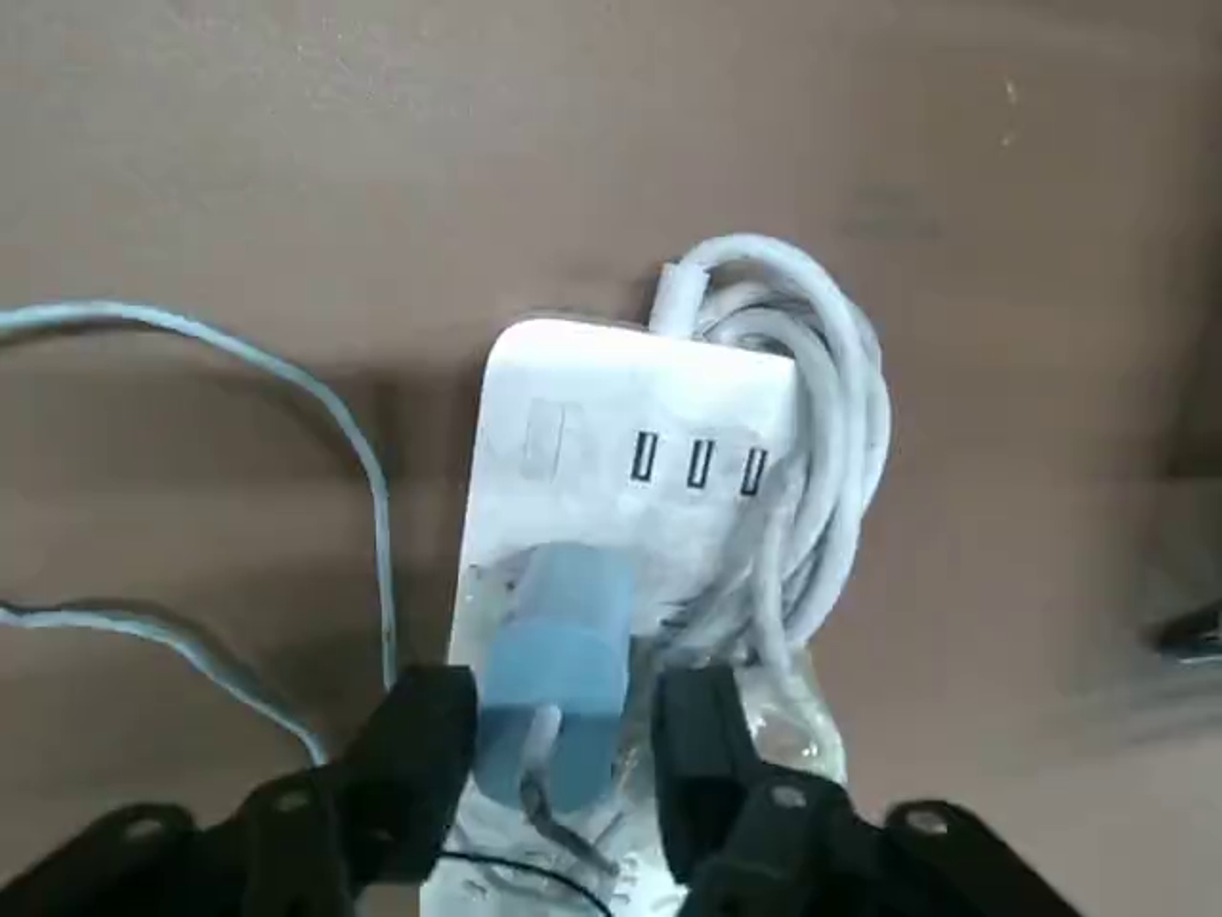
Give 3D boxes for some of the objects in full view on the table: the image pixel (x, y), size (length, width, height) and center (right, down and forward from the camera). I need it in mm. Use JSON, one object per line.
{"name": "white power strip", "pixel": [653, 447], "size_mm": [86, 69, 44], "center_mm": [-2, 9, 192]}

